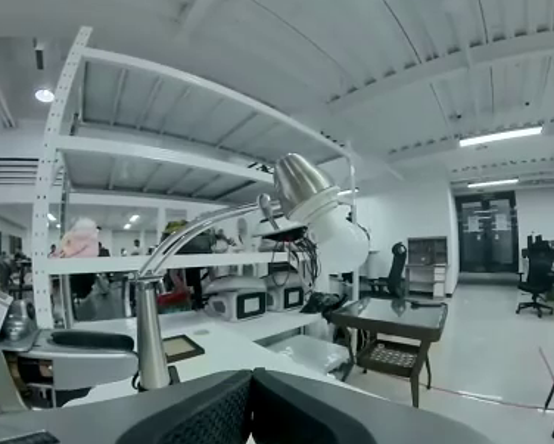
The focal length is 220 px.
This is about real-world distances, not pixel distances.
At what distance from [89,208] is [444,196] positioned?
8.412 metres

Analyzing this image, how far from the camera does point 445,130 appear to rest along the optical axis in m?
3.015

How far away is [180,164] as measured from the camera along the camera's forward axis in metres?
0.844

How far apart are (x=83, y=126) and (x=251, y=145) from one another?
1.123 meters

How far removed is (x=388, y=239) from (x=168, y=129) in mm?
4751

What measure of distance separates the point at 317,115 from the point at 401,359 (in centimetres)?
261.5

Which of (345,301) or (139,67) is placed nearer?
(139,67)

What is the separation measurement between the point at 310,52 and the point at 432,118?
2.086 metres

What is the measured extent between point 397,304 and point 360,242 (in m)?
1.562

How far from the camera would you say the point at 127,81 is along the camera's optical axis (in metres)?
0.839

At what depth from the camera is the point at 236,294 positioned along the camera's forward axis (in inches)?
44.67

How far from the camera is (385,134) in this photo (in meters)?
3.366

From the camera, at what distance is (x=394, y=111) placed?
274.7 centimetres

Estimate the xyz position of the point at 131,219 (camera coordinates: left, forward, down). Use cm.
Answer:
(410.6, 560.2, -18.8)

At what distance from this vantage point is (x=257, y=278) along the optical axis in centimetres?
130.4

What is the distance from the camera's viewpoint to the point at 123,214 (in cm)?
545.4

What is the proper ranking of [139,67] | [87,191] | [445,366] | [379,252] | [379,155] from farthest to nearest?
1. [379,252]
2. [379,155]
3. [445,366]
4. [87,191]
5. [139,67]

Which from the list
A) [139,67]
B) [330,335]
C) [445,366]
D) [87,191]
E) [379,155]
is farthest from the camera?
[379,155]

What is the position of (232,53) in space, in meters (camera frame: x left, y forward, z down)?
(0.376, 1.819, -1.557)

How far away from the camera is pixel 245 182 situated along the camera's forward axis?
1267mm

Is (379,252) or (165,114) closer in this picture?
(165,114)

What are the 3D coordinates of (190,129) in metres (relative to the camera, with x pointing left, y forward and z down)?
(0.542, 1.349, -0.613)

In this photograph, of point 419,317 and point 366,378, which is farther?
point 366,378
